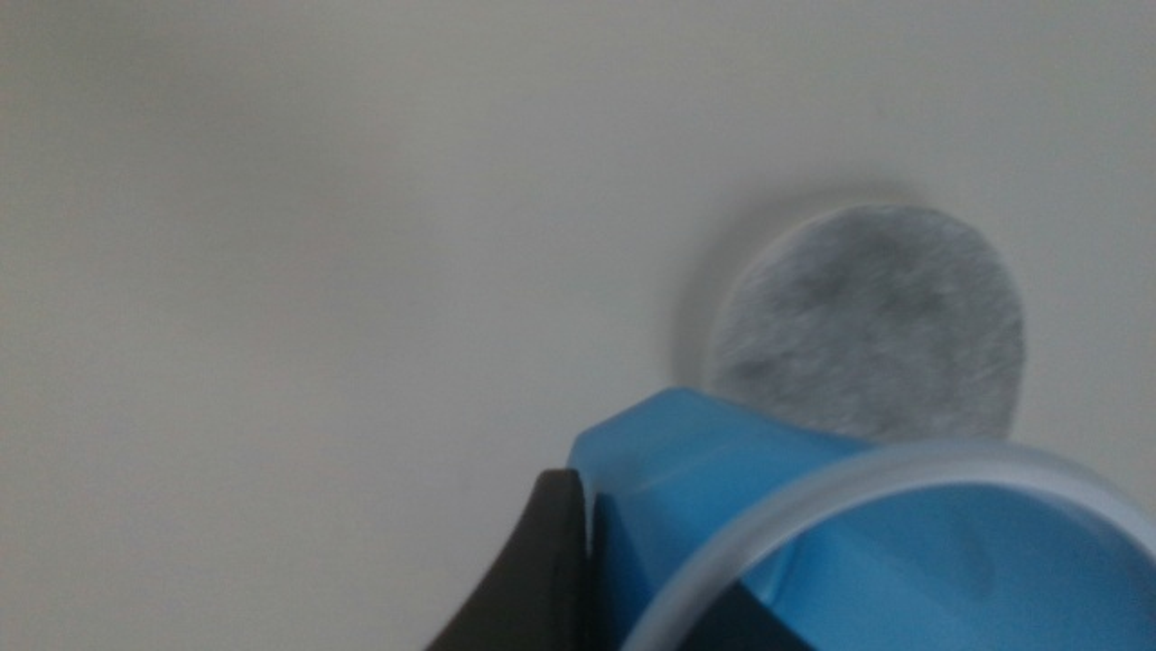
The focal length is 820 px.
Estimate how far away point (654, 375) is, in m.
0.207
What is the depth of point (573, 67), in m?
0.202
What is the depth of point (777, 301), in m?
0.208
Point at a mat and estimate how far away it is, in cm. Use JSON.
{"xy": [864, 320], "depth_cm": 21.1}
